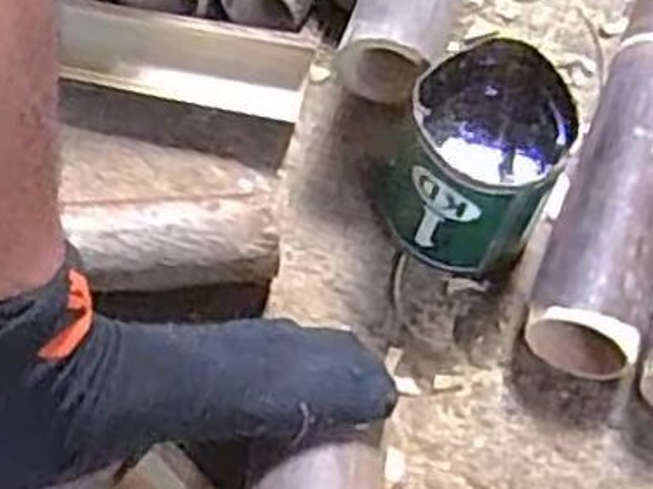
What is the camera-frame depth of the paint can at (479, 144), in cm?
67.1
